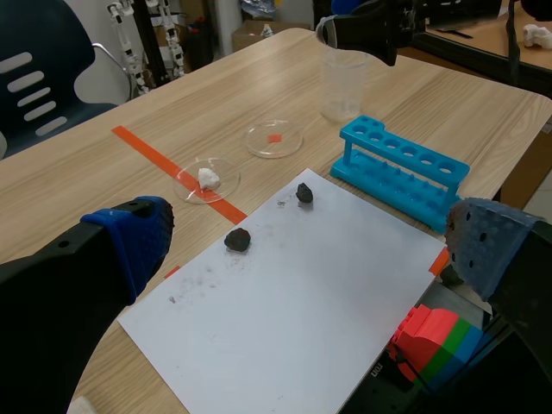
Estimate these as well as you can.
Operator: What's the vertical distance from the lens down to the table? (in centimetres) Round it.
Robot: 31
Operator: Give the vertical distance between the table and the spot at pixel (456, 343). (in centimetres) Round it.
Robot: 4
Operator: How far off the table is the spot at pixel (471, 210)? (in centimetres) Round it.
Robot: 24
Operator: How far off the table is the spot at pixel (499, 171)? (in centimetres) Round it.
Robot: 0
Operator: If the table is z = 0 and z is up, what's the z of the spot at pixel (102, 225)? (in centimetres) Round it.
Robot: 25
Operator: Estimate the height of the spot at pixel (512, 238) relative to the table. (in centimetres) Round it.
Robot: 25
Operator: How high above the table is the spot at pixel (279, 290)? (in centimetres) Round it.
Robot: 0
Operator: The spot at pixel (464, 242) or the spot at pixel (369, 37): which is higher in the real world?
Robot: spot at pixel (464, 242)
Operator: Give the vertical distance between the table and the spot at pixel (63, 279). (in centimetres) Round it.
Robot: 26
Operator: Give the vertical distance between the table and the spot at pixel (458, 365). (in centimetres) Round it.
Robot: 3
